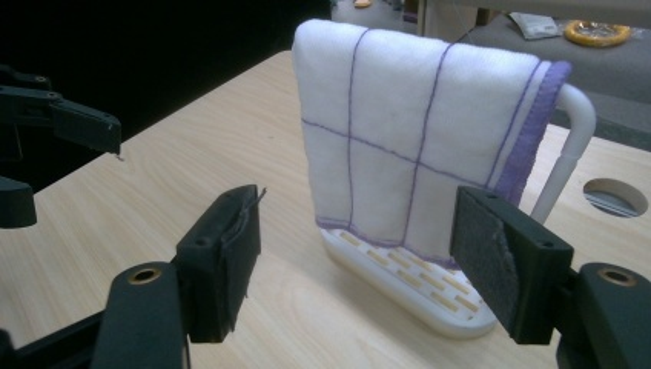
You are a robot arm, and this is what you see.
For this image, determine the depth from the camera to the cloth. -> That's 157 millimetres.
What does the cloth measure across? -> 130 millimetres, roughly.
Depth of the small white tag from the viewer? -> Its depth is about 1726 millimetres.
